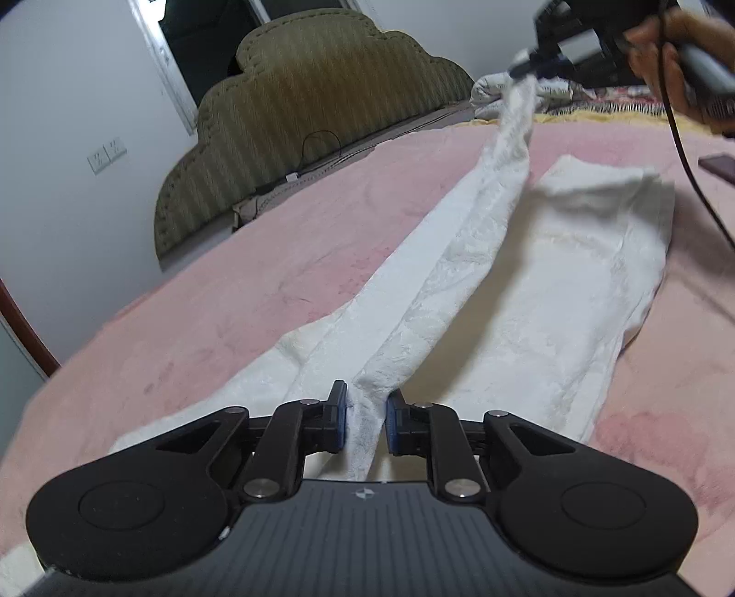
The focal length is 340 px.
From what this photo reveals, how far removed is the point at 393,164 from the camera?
2.294 feet

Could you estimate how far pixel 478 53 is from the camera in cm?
167.8

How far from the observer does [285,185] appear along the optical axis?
1.406 metres

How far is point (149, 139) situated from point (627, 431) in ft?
5.585

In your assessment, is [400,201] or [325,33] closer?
[400,201]

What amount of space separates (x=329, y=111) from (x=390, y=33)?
678 millimetres

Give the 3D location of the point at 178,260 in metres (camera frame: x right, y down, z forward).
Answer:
(-0.845, -0.213, 1.361)

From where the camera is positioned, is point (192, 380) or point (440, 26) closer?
point (192, 380)

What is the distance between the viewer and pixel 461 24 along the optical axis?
158.1 centimetres

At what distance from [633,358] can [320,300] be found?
0.884ft

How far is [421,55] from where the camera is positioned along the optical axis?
1.592 meters

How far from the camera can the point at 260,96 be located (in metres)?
1.292

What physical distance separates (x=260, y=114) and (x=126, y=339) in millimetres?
1293

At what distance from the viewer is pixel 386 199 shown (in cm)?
51.0

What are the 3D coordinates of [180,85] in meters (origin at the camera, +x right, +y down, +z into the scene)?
(-0.862, -1.040, 1.157)

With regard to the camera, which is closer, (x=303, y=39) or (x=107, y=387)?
(x=107, y=387)

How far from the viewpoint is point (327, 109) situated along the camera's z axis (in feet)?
4.799
